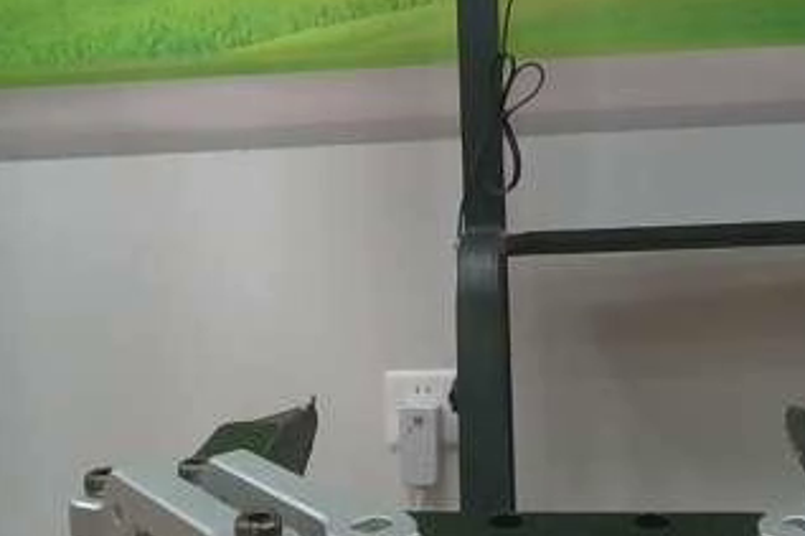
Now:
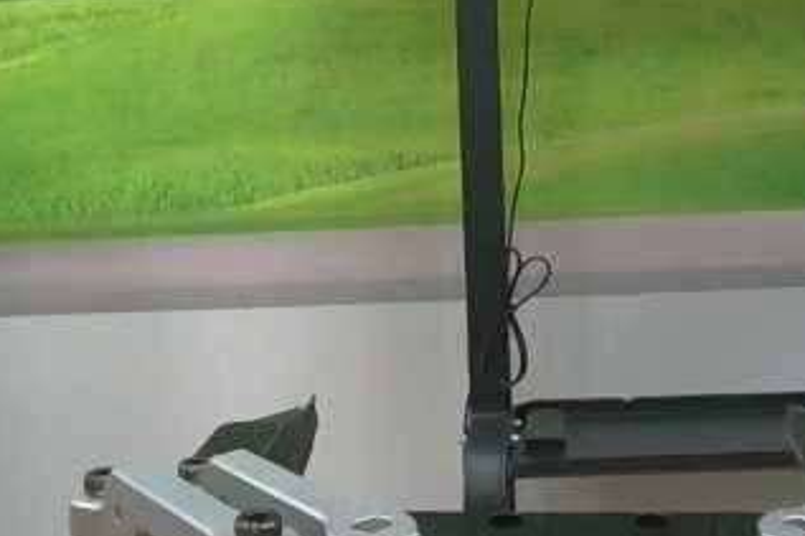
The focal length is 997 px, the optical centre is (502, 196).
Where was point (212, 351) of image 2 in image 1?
[207, 194]
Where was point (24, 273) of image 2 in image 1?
[20, 118]
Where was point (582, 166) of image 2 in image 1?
[577, 5]
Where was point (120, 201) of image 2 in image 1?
[116, 46]
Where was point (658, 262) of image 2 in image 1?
[653, 100]
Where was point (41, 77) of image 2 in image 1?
out of view
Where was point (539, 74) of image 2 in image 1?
out of view
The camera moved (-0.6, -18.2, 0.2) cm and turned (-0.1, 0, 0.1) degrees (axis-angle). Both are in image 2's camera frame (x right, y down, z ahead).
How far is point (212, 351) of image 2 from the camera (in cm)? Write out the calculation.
Same point in image 1: (207, 194)
Lens distortion: small
With the camera's turn undone = (207, 194) rotated by (0.1, 0, -0.1) degrees = (207, 193)
Parallax in y = 193 - 351 = -158 px
Pixels from centre = 193 - 196 = -3 px
Depth = (focal length · move down - pixels from centre · move ahead) / parallax = (997 · (-18.2) - (-3) · 0.2) / (-158) = (-18145.4 - (-0.6)) / (-158) = -18144.8 / (-158) = 114.8 cm
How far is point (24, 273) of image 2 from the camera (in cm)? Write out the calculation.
Same point in image 1: (20, 118)
Lens distortion: small
With the camera's turn undone = (20, 118) rotated by (0.1, 0, -0.1) degrees = (20, 117)
Parallax in y = 117 - 273 = -156 px
Pixels from centre = 117 - 196 = -79 px
Depth = (focal length · move down - pixels from centre · move ahead) / parallax = (997 · (-18.2) - (-79) · 0.2) / (-156) = (-18145.4 - (-15.8)) / (-156) = -18129.6 / (-156) = 116.2 cm
